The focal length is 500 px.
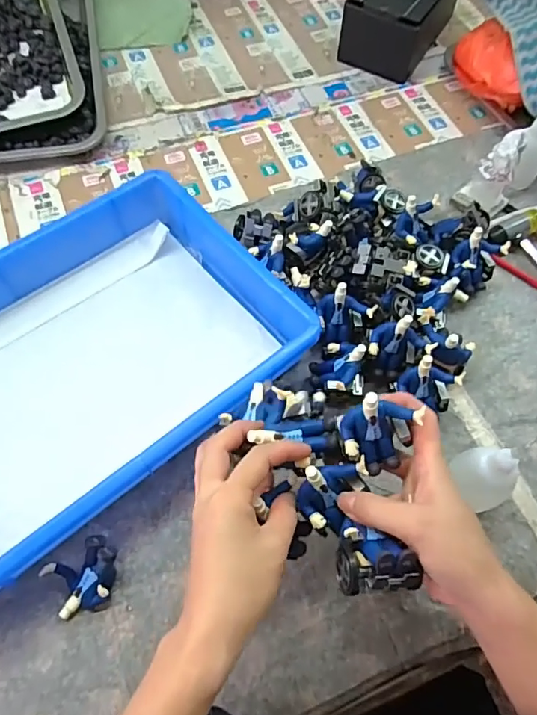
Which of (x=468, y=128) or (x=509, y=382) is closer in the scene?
(x=509, y=382)

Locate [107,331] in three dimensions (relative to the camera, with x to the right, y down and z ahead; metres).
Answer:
(-0.159, -0.025, 0.491)

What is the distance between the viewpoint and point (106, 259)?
509 mm

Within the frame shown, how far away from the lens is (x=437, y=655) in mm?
356

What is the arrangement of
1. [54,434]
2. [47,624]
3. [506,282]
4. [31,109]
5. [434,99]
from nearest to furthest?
[47,624] → [54,434] → [506,282] → [31,109] → [434,99]

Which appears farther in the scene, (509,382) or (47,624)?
(509,382)

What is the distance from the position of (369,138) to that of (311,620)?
54.3 cm

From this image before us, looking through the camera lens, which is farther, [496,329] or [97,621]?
[496,329]

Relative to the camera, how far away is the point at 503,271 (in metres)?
0.523

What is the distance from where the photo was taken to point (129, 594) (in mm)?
369

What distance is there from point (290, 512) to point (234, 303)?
237 mm

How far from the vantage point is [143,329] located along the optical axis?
49.3 centimetres

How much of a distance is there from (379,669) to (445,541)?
0.441 feet

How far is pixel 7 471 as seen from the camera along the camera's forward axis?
1.406 ft

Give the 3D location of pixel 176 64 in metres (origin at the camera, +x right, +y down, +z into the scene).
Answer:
(-0.124, -0.394, 0.683)

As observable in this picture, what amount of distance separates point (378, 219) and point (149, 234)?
23.6cm

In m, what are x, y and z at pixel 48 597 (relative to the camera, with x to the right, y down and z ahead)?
(-0.163, 0.179, 0.365)

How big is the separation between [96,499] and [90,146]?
437 millimetres

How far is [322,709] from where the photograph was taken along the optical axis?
13.28 inches

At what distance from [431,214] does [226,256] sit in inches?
9.75

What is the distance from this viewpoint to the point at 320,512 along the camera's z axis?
0.324 metres

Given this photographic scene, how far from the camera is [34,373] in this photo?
46.4cm

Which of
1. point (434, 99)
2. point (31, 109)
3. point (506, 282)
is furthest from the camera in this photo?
point (434, 99)
